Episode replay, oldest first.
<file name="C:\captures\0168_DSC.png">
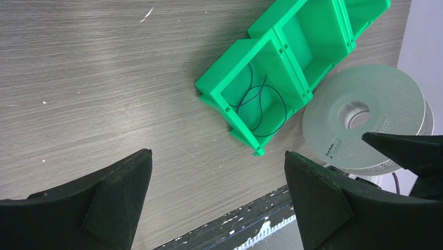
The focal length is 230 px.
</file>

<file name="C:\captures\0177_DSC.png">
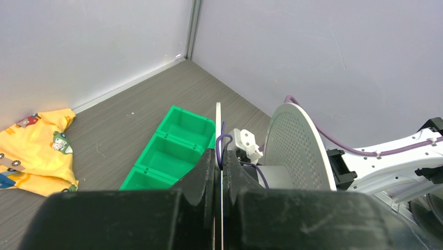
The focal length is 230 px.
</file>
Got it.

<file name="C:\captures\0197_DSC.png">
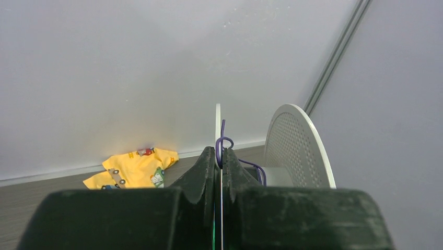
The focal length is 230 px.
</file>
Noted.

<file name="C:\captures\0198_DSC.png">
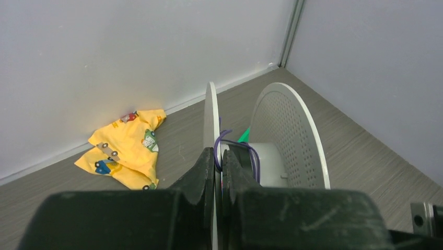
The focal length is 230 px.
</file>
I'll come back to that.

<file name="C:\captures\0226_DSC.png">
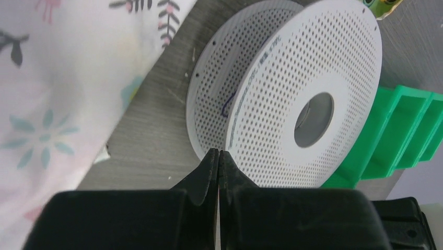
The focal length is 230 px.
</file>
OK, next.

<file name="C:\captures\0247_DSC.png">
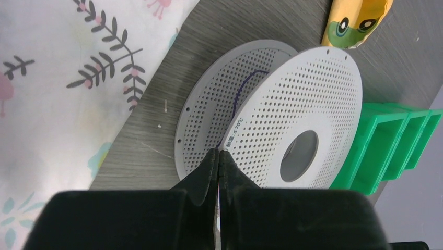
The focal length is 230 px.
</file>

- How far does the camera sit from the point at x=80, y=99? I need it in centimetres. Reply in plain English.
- The point at x=80, y=99 sits 13 cm from the camera.
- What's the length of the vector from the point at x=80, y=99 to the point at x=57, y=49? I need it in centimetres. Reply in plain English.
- The vector from the point at x=80, y=99 to the point at x=57, y=49 has a length of 3 cm.
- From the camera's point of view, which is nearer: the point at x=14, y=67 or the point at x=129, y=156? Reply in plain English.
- Of the point at x=14, y=67 and the point at x=129, y=156, the camera is closer to the point at x=14, y=67.
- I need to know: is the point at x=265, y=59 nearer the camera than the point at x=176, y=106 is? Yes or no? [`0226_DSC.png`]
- yes
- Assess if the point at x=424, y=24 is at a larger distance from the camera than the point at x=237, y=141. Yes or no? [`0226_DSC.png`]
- yes
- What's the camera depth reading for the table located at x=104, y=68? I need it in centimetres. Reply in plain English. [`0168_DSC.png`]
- The table located at x=104, y=68 is at a depth of 28 cm.
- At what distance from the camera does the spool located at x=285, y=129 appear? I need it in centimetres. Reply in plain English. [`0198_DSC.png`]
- The distance from the camera to the spool located at x=285, y=129 is 20 cm.
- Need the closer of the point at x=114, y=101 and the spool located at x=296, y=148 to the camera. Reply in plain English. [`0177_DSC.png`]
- Between the point at x=114, y=101 and the spool located at x=296, y=148, the one that comes first in depth is the spool located at x=296, y=148.
